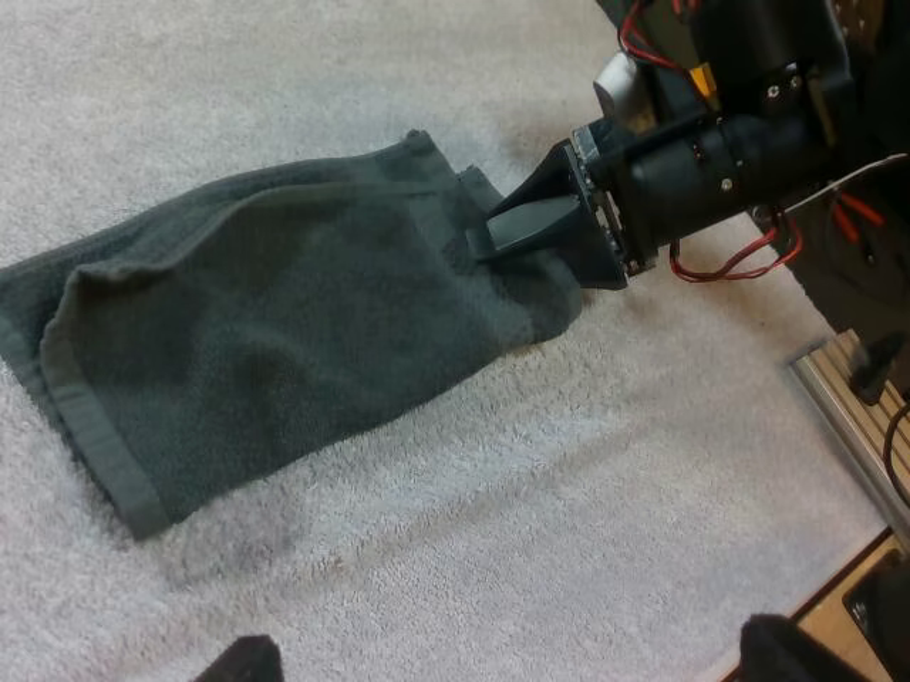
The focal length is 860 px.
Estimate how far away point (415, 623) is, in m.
0.350
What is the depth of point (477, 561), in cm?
37.8
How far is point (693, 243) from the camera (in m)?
0.587
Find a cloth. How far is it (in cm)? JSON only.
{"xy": [266, 316], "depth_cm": 37.3}
